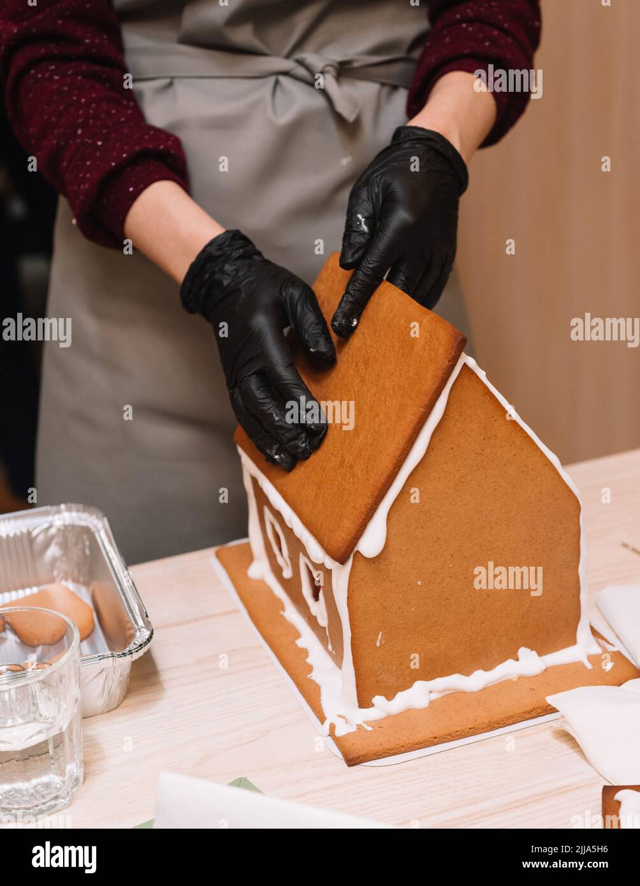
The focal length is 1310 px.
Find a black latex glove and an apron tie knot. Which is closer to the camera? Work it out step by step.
Black latex glove: pixel (260, 340), depth ≈ 96.9 cm
Apron tie knot: pixel (329, 82), depth ≈ 115.2 cm
Compare the depths: 96.9 < 115.2
Answer: black latex glove
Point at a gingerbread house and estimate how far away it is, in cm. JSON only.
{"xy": [415, 524], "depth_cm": 87.0}
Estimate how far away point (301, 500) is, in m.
0.923
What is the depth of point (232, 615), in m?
1.019
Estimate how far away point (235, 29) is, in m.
1.144
